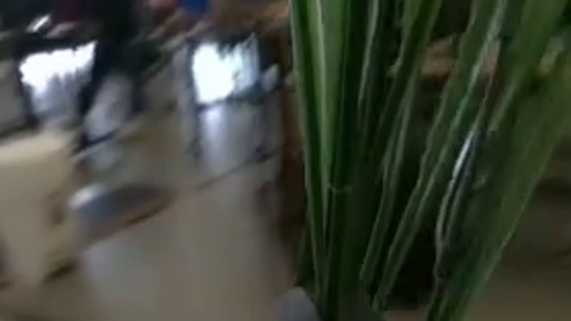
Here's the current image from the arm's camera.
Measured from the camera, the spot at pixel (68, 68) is 15.9 ft away.
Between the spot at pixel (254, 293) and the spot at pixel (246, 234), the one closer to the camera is the spot at pixel (254, 293).
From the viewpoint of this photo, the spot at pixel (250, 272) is 9.7 ft away.
